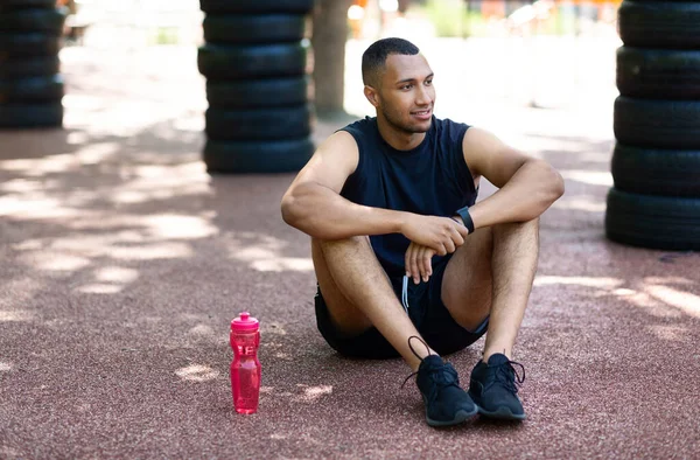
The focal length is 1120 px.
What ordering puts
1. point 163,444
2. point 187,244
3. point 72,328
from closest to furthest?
point 163,444, point 72,328, point 187,244

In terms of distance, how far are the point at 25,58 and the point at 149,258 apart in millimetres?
7136

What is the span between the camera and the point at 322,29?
1371 cm

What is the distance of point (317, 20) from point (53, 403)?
1020 cm

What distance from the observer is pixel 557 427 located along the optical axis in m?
3.79

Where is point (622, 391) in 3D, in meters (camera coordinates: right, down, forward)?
(1.01, 0.60, 4.17)

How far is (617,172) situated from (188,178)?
13.7ft

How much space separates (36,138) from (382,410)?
30.2 ft

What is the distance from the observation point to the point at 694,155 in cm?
641

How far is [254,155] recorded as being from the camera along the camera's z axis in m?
9.72

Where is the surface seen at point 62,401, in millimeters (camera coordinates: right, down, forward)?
(-1052, 625, 4113)

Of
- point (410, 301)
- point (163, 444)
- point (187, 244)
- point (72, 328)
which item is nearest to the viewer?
point (163, 444)

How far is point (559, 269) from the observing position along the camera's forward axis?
20.6ft

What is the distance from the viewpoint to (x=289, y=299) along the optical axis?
568 cm

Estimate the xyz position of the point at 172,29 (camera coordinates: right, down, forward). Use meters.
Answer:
(-3.66, -4.11, 23.11)

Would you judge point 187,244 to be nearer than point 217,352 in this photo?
No

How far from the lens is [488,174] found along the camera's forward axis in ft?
14.6

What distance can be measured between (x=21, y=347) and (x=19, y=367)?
11.9 inches

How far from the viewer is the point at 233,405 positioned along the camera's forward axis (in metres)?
4.03

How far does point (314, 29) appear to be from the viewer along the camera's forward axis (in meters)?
13.8

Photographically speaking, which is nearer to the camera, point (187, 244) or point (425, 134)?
point (425, 134)

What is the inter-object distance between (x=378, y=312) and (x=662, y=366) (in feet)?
4.18

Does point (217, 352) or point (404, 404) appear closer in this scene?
point (404, 404)
